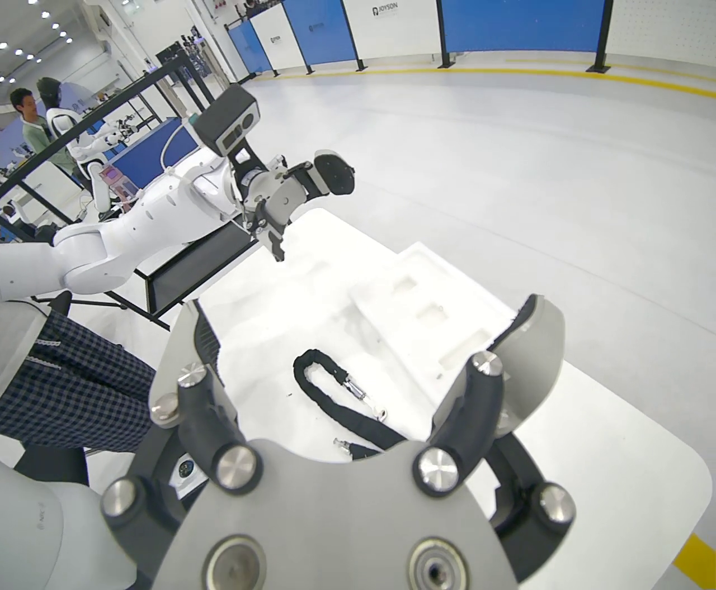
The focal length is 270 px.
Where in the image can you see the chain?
(305, 381)

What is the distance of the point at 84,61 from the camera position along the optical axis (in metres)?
4.290

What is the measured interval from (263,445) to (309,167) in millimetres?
315

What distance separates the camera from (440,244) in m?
1.446

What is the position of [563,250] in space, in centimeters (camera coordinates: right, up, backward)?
(96.4, 14.5, -116.4)

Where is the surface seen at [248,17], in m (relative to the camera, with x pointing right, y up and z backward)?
(-1.617, 4.170, -3.910)

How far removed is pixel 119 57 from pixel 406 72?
535.4cm

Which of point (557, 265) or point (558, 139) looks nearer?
point (557, 265)

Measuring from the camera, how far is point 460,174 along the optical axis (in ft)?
5.587

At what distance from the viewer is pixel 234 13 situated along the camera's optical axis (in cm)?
421.7

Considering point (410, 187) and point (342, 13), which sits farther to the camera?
point (342, 13)

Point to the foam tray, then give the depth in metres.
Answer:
[425, 302], 0.516 metres

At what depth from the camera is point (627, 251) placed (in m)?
1.051

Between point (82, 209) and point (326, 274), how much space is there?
14.872 feet

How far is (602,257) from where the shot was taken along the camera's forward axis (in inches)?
42.39

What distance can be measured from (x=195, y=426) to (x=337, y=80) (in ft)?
15.361

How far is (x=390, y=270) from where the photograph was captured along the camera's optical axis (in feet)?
1.920

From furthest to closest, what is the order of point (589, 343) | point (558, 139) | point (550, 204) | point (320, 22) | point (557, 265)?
point (320, 22) > point (558, 139) > point (550, 204) > point (557, 265) > point (589, 343)

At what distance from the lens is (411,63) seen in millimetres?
2894
